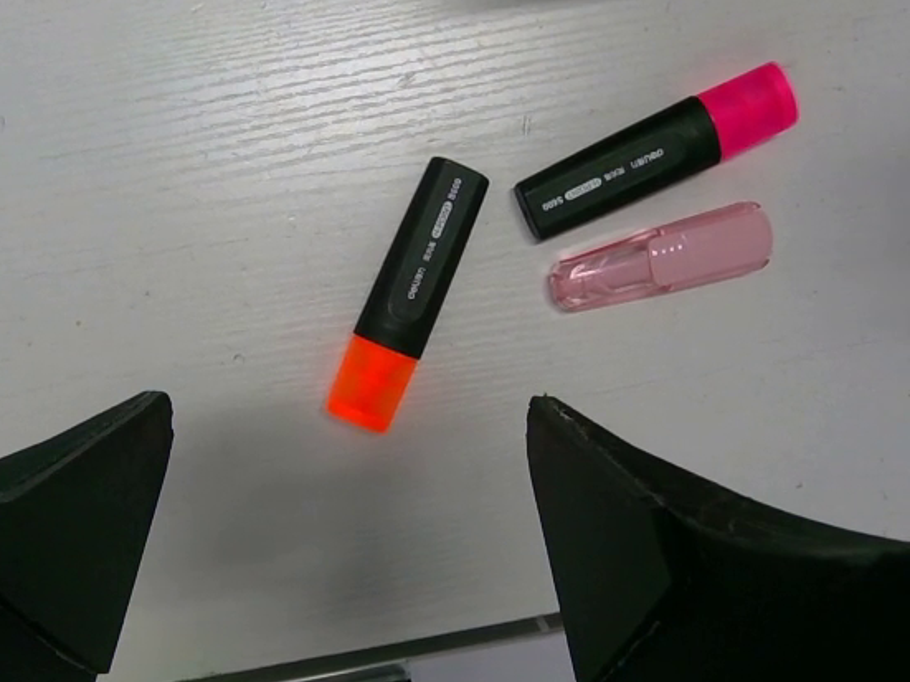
From the image, estimate how long the pink translucent stick really is.
1. 4.8 cm
2. 28.4 cm
3. 15.7 cm
4. 8.7 cm
4. 8.7 cm
Is the pink translucent stick small enough across to fit a 1 cm opening?
1. Yes
2. No
2. No
From where this photo was taken, how far away is the orange-tipped pen?
1. 23.9 cm
2. 39.6 cm
1. 23.9 cm
